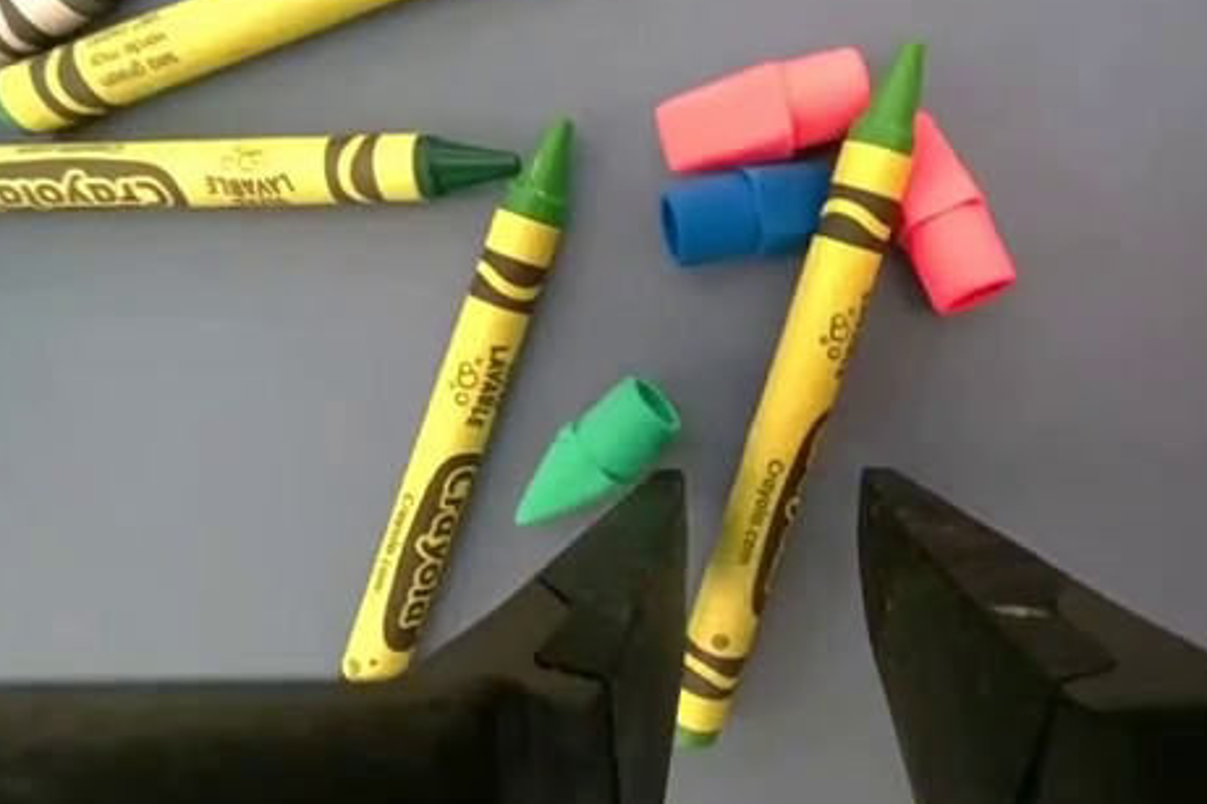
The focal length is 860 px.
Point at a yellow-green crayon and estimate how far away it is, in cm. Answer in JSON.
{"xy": [873, 168], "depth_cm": 9.7}
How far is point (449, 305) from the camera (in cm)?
11.5
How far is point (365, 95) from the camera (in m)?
0.113
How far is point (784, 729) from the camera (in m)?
0.117
